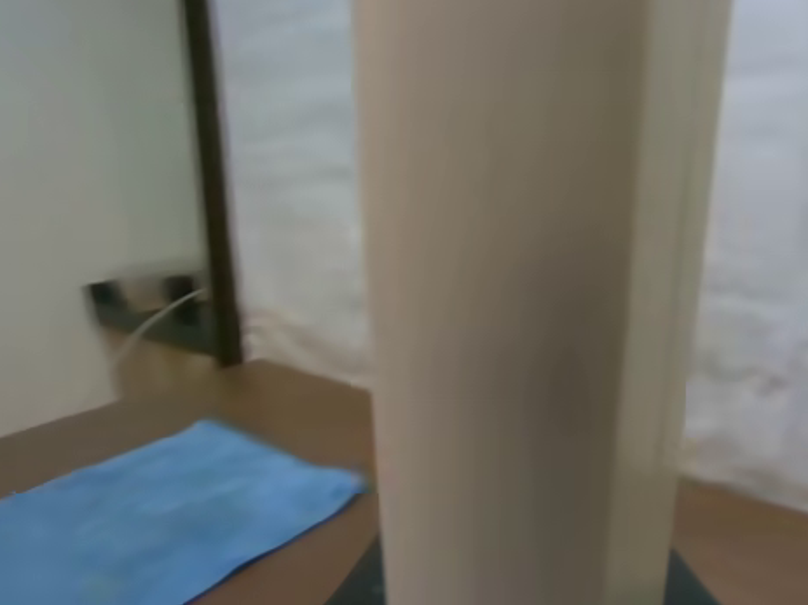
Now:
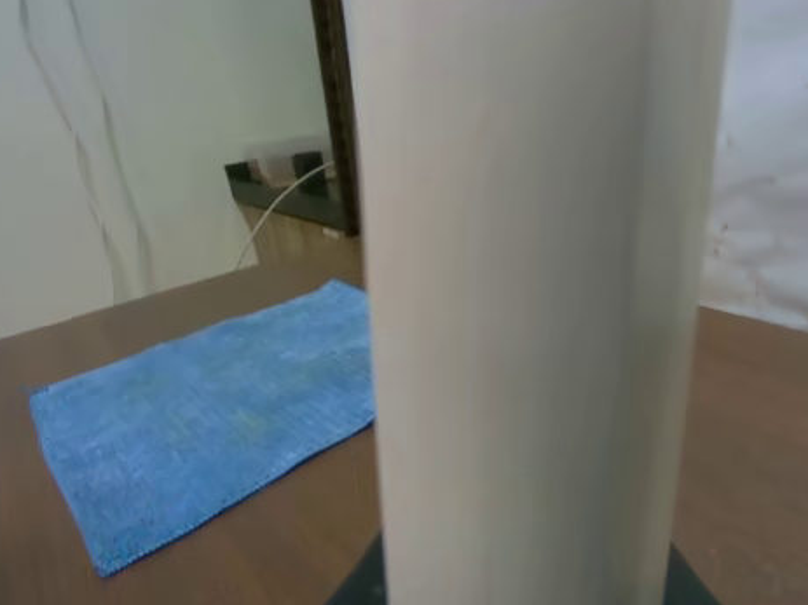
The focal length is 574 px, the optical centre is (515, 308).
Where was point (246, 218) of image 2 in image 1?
[107, 341]
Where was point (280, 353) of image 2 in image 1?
[140, 503]
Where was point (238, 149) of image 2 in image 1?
[99, 272]
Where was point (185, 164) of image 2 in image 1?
[37, 286]
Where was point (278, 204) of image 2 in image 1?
[146, 329]
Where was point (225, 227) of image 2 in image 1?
[78, 351]
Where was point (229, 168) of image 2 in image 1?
[88, 287]
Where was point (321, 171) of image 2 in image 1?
[194, 297]
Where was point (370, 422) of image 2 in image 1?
[233, 572]
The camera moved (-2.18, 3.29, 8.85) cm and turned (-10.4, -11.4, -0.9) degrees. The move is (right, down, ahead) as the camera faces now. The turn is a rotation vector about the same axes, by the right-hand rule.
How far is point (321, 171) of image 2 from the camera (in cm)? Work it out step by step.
Same point in image 1: (194, 297)
Lens distortion: small
Without the rotation = (194, 297) rotated by (10.4, 11.4, 0.9) degrees = (327, 192)
Shift in y = 192 - 171 = 21 px
Pixels from centre = 192 - 308 = -116 px
Depth = (focal length × move down - pixels from centre × move ahead) / shift = (574 × 3.29 - (-116) × 8.85) / 21 = (1888.46 - (-1026.6)) / 21 = 2915.06 / 21 = 138.8 cm
